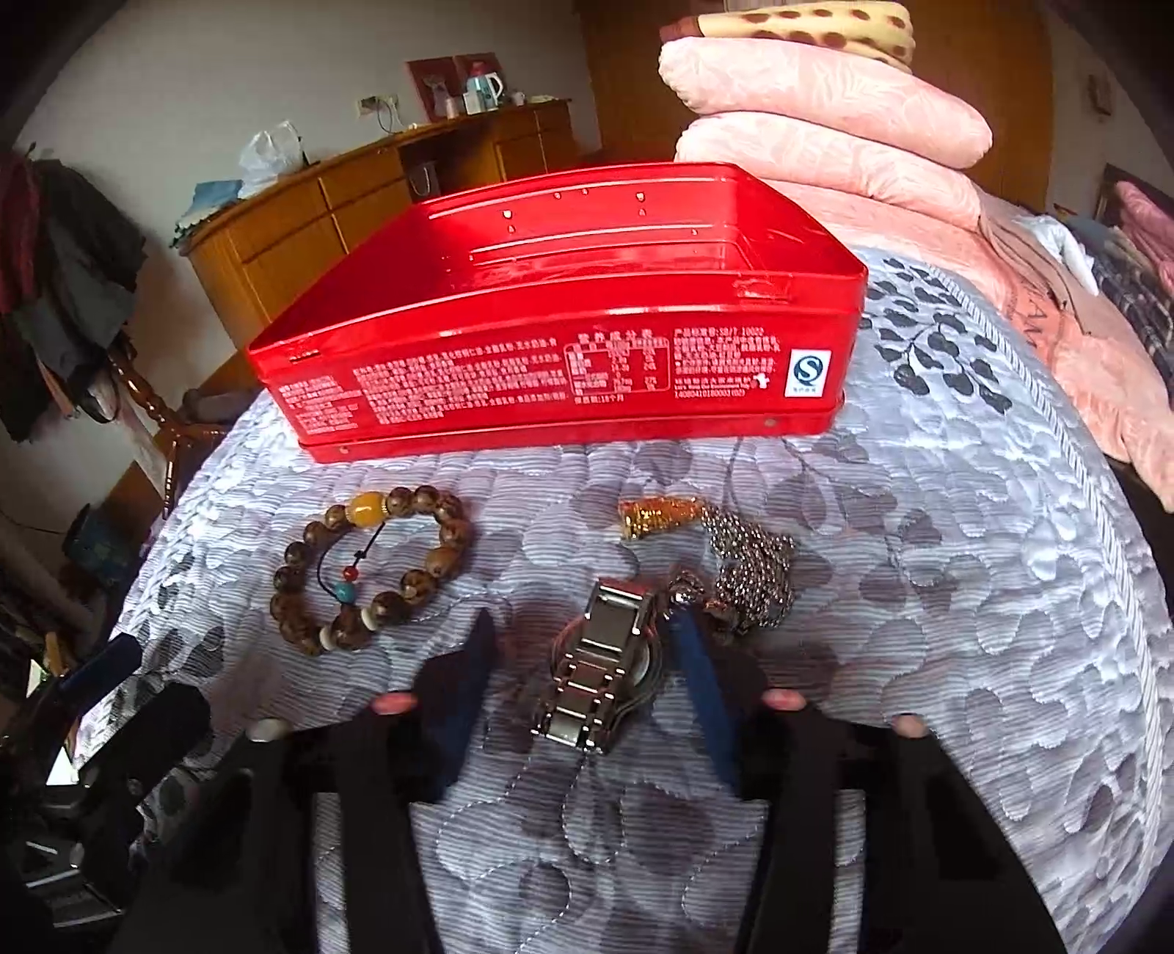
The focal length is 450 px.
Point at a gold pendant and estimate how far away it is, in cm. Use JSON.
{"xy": [650, 517], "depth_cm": 14.2}
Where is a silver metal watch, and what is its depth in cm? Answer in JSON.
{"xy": [602, 660], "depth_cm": 10.7}
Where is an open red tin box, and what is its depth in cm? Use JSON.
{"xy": [557, 352], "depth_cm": 14.2}
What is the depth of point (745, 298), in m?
0.12
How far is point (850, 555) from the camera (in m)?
0.13
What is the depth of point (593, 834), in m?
0.09
